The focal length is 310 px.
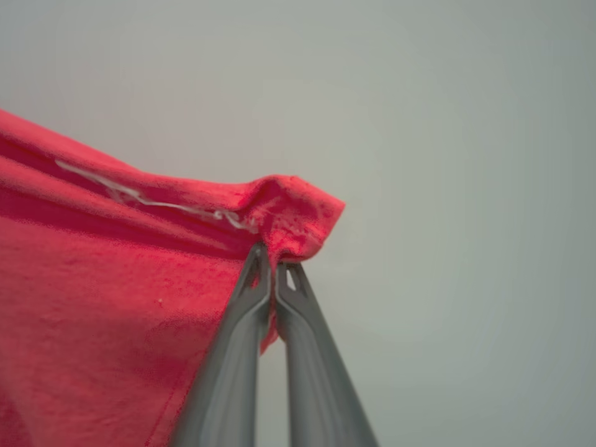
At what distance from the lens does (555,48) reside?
0.774 feet

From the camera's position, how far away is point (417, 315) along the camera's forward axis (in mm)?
274

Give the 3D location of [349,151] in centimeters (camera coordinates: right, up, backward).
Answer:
(4.1, 5.8, -25.2)

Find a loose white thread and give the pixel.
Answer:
(146,198)

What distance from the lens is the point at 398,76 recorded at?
0.793 feet

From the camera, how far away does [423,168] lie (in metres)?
0.252

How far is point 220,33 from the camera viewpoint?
0.769 feet

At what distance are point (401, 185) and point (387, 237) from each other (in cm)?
4.3

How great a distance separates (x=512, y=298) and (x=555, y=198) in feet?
0.280

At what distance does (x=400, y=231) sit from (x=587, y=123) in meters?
0.154

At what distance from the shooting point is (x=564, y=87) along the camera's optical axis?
0.238 metres

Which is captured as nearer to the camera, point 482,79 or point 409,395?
point 482,79

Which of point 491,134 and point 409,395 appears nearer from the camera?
point 491,134

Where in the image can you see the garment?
[20, 280]

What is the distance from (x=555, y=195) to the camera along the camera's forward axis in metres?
0.238

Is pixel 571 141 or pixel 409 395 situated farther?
pixel 409 395

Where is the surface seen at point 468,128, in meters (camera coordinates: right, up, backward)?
(0.128, 0.072, -0.244)

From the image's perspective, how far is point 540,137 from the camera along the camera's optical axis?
0.238 meters

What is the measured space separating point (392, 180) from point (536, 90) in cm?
11.9
